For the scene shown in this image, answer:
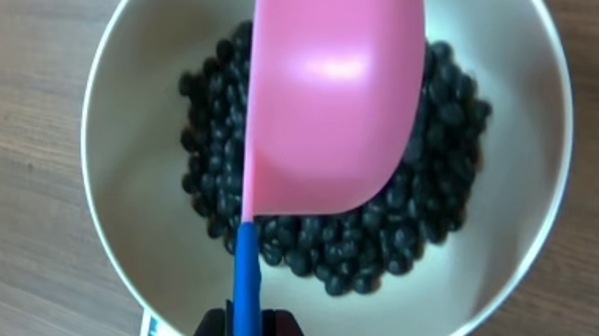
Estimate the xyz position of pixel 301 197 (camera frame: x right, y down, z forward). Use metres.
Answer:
(0.000, 0.006, 0.104)

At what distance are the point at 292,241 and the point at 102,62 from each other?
0.107 metres

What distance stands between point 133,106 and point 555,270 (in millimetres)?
199

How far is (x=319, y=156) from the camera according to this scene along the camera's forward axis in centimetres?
10.0

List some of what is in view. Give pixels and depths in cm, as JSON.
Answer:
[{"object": "pink scoop", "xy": [336, 70], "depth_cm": 9.6}, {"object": "bowl", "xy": [116, 132], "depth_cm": 20.8}]

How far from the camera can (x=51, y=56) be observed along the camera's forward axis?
331mm

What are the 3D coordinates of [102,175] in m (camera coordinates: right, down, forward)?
(-0.079, 0.003, 0.199)

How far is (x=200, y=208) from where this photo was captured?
233 mm

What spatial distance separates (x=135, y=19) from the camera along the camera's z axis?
0.200 metres

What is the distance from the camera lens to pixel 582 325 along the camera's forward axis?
23.6 cm

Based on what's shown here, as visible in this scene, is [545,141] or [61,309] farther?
[61,309]

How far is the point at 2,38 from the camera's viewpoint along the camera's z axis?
345 mm

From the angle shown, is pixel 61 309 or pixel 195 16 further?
pixel 61 309

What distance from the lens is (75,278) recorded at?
0.316 metres

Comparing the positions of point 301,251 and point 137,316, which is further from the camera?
point 137,316

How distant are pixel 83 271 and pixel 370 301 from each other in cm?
19.5

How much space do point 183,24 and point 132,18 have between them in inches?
1.02

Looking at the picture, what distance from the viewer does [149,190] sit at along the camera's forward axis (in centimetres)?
21.9
